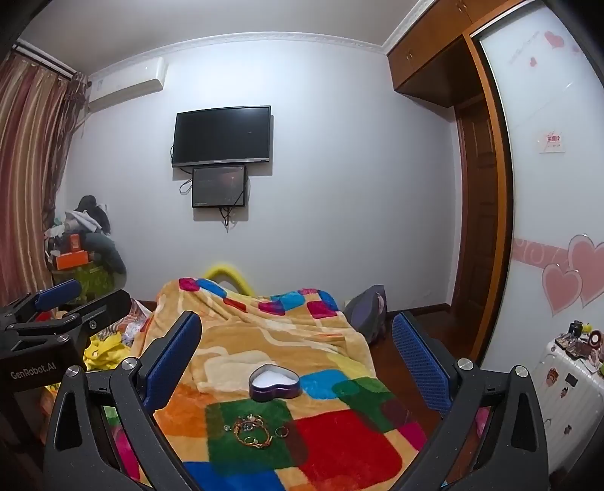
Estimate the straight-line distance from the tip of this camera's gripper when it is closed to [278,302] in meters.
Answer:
0.916

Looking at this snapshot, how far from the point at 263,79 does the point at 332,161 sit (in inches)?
34.68

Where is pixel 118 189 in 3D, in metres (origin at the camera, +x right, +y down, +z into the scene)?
(-1.456, -0.500, 1.487)

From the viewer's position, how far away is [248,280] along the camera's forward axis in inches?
67.26

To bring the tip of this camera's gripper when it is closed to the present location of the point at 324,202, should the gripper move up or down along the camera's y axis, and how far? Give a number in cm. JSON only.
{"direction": "up", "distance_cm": 38.1}

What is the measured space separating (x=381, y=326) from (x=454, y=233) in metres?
1.172

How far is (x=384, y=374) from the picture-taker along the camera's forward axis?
1.205 meters

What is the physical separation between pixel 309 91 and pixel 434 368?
1934mm

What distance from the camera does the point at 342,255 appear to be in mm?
1745

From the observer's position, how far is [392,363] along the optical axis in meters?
1.294

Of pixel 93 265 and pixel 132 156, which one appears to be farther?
pixel 132 156

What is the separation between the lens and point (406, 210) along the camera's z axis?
5.717ft

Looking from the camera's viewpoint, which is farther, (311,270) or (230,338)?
(311,270)

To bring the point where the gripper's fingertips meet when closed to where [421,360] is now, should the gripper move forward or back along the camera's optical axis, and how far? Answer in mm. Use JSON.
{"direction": "back", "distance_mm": 45}

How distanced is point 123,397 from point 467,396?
0.114 metres

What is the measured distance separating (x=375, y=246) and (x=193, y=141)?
159.4 centimetres

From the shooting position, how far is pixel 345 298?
5.931 ft

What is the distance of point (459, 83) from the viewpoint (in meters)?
1.121

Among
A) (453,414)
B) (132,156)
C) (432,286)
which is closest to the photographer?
(453,414)

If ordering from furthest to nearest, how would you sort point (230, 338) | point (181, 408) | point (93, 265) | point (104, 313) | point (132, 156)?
point (132, 156) > point (93, 265) > point (230, 338) > point (181, 408) > point (104, 313)

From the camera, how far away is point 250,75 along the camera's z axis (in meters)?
1.453

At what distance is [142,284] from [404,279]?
221.8cm

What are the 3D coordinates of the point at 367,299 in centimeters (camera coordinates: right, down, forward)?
(52.9, 35.8, 160.5)

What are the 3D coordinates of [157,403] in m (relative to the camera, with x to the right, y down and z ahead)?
(-0.053, 0.059, 0.064)

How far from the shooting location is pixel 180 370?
0.087 meters

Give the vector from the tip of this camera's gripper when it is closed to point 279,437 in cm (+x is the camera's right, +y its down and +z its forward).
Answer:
(-2.4, 25.8, 15.0)

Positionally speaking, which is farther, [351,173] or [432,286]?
[432,286]
